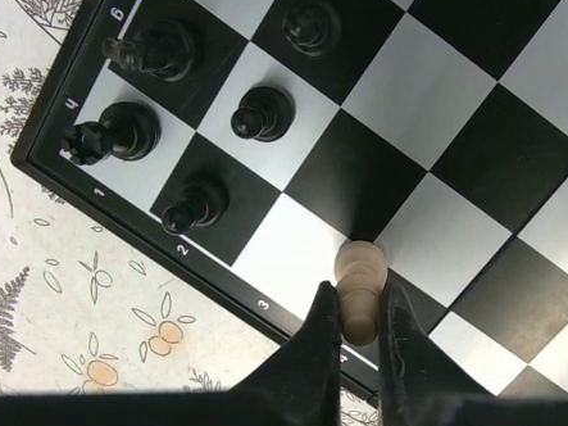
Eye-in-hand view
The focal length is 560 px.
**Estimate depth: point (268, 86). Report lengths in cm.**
about 16.4 centimetres

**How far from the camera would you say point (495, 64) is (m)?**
about 0.146 metres

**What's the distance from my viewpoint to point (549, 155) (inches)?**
about 5.9 inches

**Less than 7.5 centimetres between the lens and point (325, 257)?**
no

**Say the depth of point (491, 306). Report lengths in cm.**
about 16.7 centimetres

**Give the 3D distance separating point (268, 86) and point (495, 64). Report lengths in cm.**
about 6.5 centimetres

